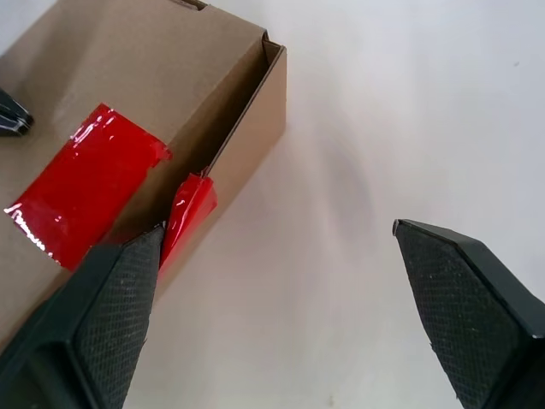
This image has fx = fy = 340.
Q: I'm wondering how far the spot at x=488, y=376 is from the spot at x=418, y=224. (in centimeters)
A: 4.1 centimeters
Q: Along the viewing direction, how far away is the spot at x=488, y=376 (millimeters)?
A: 64 millimeters
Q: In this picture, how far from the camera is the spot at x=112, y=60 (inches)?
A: 4.5 inches
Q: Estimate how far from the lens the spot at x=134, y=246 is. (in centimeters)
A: 7.6 centimeters
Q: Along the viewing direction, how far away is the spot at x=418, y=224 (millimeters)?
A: 95 millimeters
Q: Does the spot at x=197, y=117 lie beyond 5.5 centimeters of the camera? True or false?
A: True
